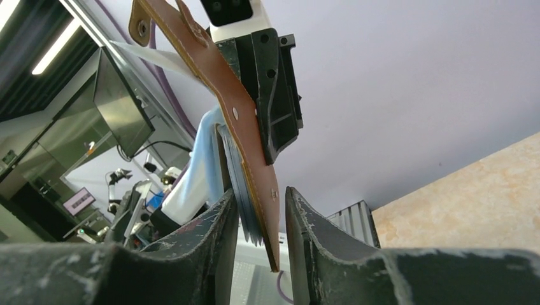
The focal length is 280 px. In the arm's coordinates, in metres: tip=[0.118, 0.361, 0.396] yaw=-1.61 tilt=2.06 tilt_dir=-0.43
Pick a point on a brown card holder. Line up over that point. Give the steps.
Brown card holder: at (188, 37)
Where the gripper would land: (262, 192)
Gap right in the picture: about 0.017 m, ignoring height (the point only appears left of the landing spot because of the viewpoint)
Gap up in the picture: about -0.003 m
Picture right, in the arm's axes = (cos(yaw), sin(yaw)) = (cos(-1.61), sin(-1.61)) = (-0.039, -0.999)
Picture up, in the arm's axes = (-sin(yaw), cos(yaw)) = (0.999, -0.039)
Move = gap right * picture right + gap up * picture up = 0.017 * (-0.039, -0.999) + (-0.003) * (0.999, -0.039) = (-0.004, -0.017) m
Goal = tip + move = (0.118, 0.361) + (-0.004, -0.017) = (0.114, 0.344) m
Length of the move = sqrt((-0.004)^2 + (-0.017)^2) = 0.017 m
Lined up already (within 0.02 m)? 0.017 < 0.02, so yes
